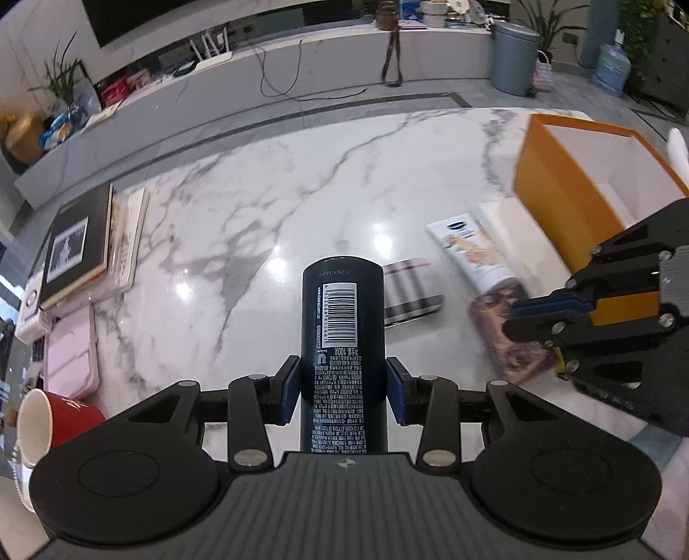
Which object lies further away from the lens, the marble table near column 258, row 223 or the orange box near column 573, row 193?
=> the marble table
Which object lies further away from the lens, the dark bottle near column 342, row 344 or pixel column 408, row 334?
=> pixel column 408, row 334
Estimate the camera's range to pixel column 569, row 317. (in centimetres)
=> 13.1 centimetres
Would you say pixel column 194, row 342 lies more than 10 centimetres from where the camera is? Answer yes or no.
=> yes
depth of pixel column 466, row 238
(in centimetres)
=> 31.9 centimetres
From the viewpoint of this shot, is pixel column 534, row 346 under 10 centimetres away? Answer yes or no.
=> no
